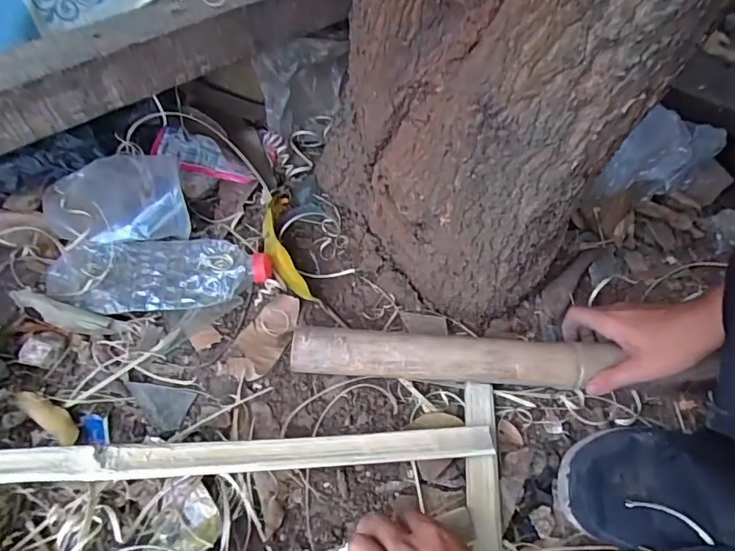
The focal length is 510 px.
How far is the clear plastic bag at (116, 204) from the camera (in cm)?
56.1
